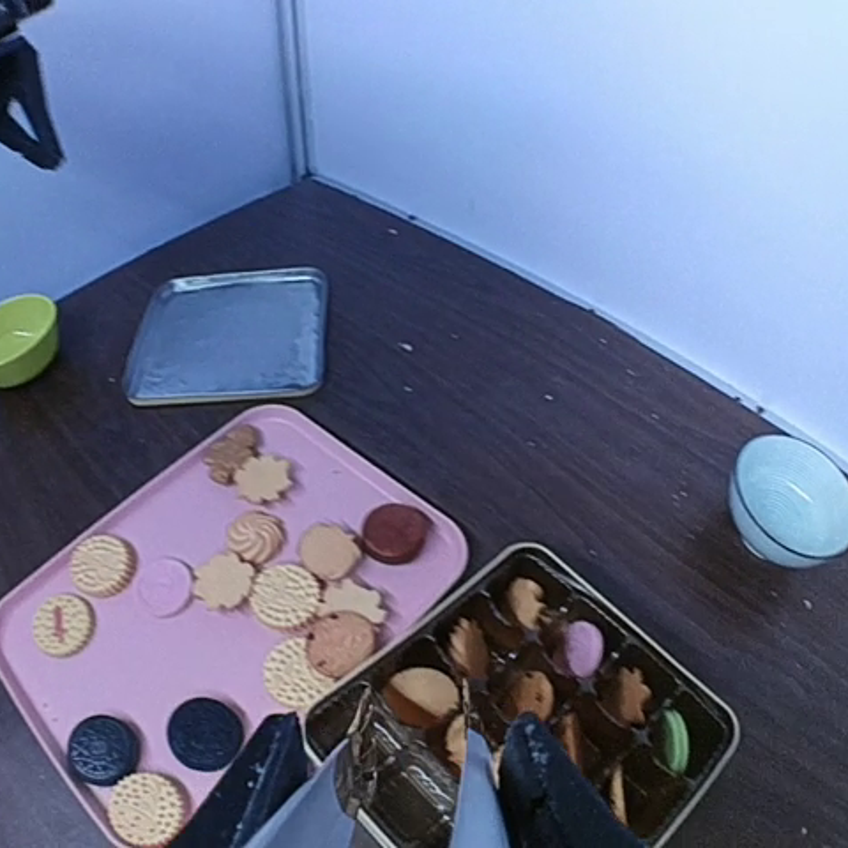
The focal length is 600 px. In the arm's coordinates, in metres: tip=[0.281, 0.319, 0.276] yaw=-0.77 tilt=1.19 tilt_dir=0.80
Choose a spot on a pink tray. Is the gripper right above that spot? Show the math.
Pink tray: pixel (145, 663)
Spot straight below the gripper: (402, 846)
Gap right in the image ~ -0.165 m
Gap up in the image ~ 0.106 m
Image right, in the arm's axes = (cos(yaw), sin(yaw)) = (cos(-0.77), sin(-0.77)) = (0.718, -0.696)
Image up, in the arm's axes = (-sin(yaw), cos(yaw)) = (0.696, 0.718)
Move = gap right * image right + gap up * image up = -0.165 * (0.718, -0.696) + 0.106 * (0.696, 0.718) = (-0.045, 0.191) m
New position = tip + move = (0.281, 0.319) + (-0.045, 0.191) = (0.236, 0.510) m
Length of the move = sqrt((-0.045)**2 + 0.191**2) = 0.196 m
Lined up (within 0.02 m)? 0.196 >= 0.02, so no
